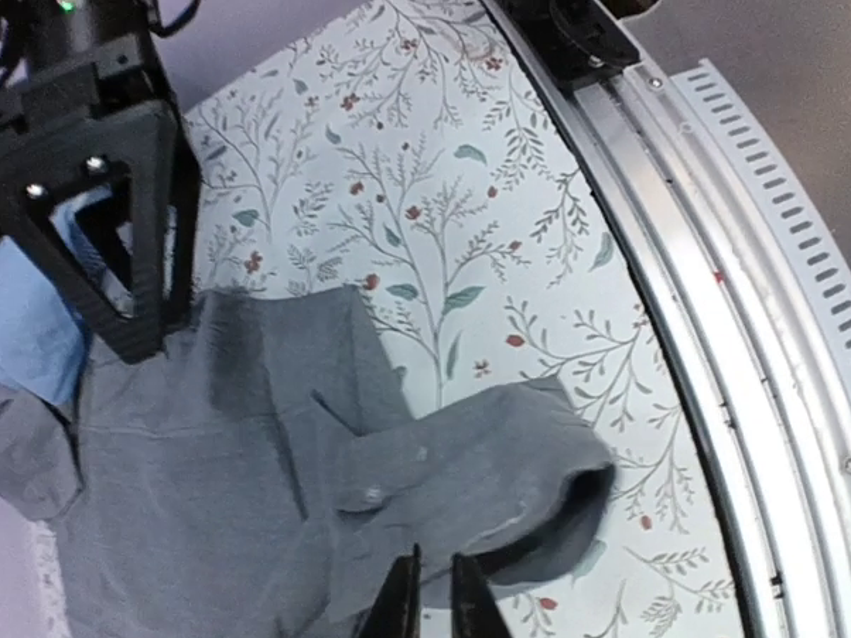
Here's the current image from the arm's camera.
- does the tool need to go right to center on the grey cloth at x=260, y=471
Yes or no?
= no
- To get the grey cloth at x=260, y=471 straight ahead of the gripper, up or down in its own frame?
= down
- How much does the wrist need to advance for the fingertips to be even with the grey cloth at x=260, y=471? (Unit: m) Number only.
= 0.170
